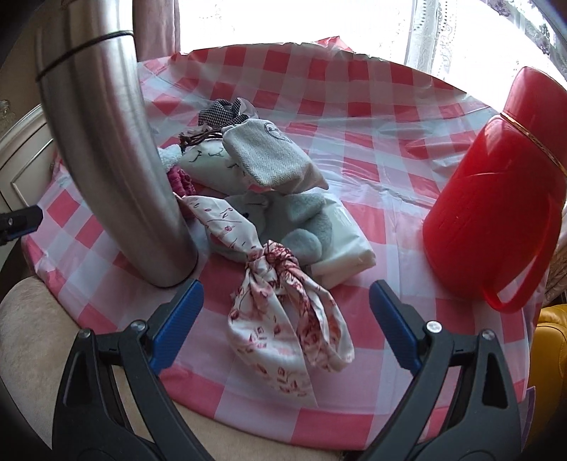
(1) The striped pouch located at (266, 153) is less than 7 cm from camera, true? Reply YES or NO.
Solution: NO
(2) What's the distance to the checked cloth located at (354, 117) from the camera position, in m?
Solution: 0.420 m
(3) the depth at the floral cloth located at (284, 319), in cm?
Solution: 11.9 cm
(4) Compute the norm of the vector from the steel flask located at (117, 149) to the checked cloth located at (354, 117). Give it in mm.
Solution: 451 mm
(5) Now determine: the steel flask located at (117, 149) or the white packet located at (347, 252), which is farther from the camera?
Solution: The white packet
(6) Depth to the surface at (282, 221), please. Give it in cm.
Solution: 18.5 cm
